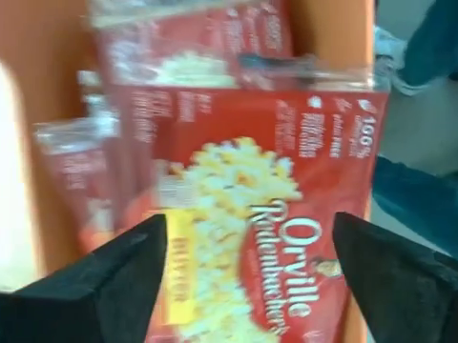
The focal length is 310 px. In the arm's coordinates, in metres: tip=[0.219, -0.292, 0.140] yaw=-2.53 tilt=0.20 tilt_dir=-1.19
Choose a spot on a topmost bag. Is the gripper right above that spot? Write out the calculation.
Topmost bag: at (250, 181)
Going straight down, the gripper lands at: (244, 207)
Offset right in the image ≈ 0.002 m
Offset up in the image ≈ 0.012 m
Image right, in the arm's axes = (cos(yaw), sin(yaw)) = (cos(-2.53), sin(-2.53)) = (-0.819, -0.574)
Image up, in the arm's axes = (-sin(yaw), cos(yaw)) = (0.574, -0.819)
Move = offset right × image right + offset up × image up = 0.002 × (-0.819, -0.574) + 0.012 × (0.574, -0.819) = (0.005, -0.011) m
Goal = tip + move = (0.219, -0.292) + (0.005, -0.011) = (0.224, -0.303) m
Distance to move = √(0.005² + (-0.011)²) = 0.012 m
Lined up (within 0.02 m)? 0.012 < 0.02, so yes
